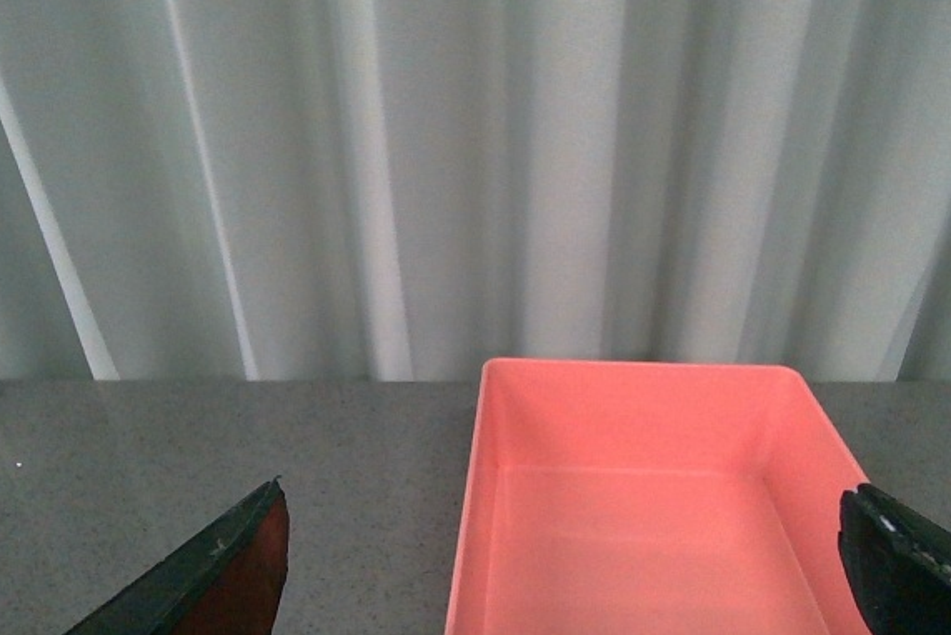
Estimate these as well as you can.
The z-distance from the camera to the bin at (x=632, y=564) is 0.467m.
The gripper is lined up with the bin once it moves 0.086m right and 0.293m down.
